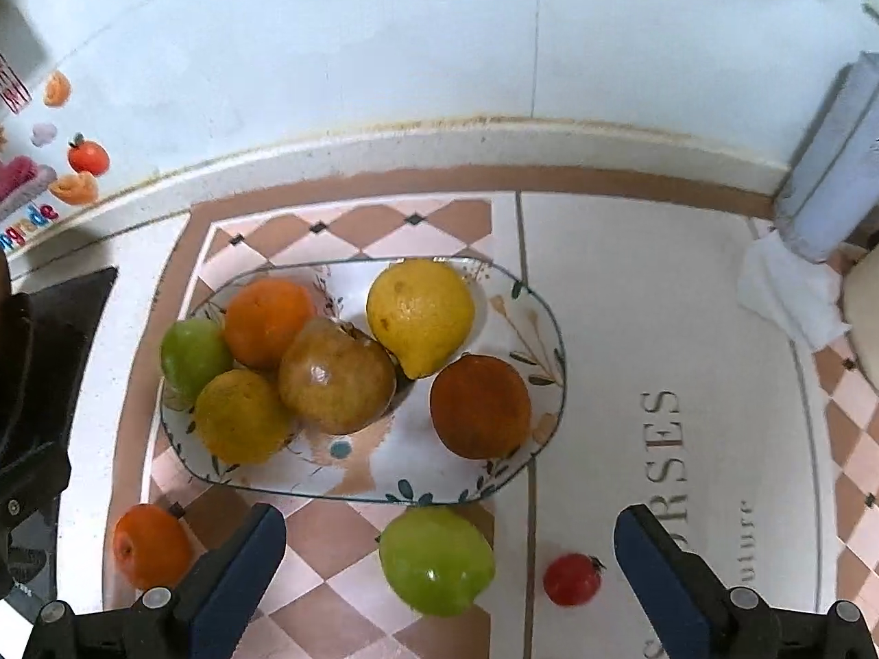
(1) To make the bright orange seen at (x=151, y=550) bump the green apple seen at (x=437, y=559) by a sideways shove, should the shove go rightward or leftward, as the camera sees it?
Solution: rightward
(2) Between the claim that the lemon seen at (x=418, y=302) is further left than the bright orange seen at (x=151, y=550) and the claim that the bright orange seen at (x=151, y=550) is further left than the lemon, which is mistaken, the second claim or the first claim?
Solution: the first claim
